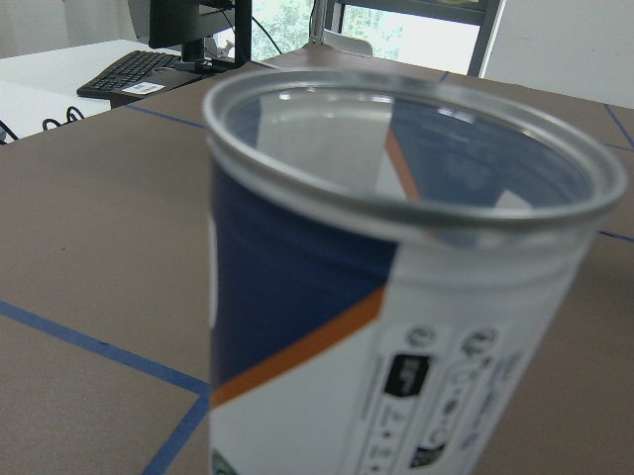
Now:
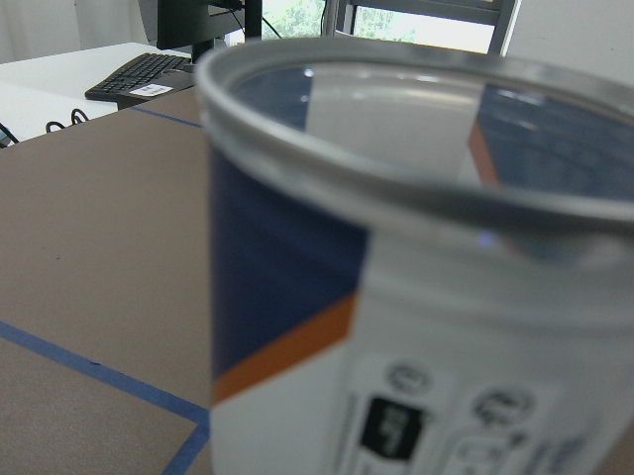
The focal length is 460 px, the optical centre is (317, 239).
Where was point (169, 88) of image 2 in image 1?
[161, 86]
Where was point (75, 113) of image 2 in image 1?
[71, 110]
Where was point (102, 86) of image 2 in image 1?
[94, 83]
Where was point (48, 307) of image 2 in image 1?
[56, 293]
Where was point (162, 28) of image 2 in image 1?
[154, 28]
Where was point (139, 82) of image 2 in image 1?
[130, 80]
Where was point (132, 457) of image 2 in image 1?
[141, 424]
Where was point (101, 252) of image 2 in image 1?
[104, 243]
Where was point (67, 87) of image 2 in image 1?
[59, 85]
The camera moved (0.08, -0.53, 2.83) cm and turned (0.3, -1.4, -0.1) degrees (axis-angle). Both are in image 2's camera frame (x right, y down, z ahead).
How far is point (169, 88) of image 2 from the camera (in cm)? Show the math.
Match in image 1: (161, 86)
Lens distortion: small
Corrected for the turn = (161, 86) rotated by (-0.3, 1.4, 0.1) degrees = (174, 90)
Disparity in x = 174 - 169 = 5 px, too small to triangulate
Estimated depth ≈ 91.0 cm
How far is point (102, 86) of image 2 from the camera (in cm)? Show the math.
Match in image 1: (94, 83)
Lens distortion: small
Corrected for the turn = (94, 83) rotated by (-0.3, 1.4, 0.1) degrees = (108, 87)
Disparity in x = 108 - 102 = 6 px, too small to triangulate
Estimated depth ≈ 105.3 cm
